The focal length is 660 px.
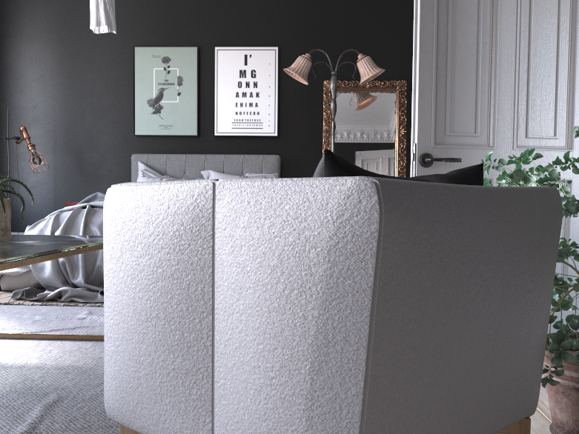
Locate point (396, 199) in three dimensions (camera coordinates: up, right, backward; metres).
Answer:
(0.03, 0.17, -1.03)

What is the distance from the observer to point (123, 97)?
26.4ft

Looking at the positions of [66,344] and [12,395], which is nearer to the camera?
[12,395]

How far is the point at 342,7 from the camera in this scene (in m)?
7.87

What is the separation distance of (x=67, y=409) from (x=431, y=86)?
7.98 feet

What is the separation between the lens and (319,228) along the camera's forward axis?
1.06 metres

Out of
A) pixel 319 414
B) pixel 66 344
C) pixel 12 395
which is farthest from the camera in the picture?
pixel 66 344

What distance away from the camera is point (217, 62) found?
792 cm

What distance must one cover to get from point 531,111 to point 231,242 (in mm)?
2989

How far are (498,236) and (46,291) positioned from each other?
4.41m

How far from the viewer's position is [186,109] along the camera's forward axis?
26.1ft

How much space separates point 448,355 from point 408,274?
0.67ft

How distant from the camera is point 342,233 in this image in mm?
1038

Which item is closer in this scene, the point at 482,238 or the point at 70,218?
the point at 482,238

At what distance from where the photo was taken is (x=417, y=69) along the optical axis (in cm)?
356

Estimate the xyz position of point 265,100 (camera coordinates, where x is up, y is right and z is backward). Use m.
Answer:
(1.39, -0.29, -7.90)

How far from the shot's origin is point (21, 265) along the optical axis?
2.23 m

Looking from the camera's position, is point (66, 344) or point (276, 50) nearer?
point (66, 344)

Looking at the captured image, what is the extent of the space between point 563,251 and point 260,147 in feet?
20.9

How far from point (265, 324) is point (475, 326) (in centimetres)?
39

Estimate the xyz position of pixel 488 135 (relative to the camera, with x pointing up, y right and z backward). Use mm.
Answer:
(457, 1113, -3671)

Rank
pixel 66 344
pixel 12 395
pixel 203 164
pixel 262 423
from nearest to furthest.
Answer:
1. pixel 262 423
2. pixel 12 395
3. pixel 66 344
4. pixel 203 164

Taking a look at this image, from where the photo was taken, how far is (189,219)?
4.21 feet
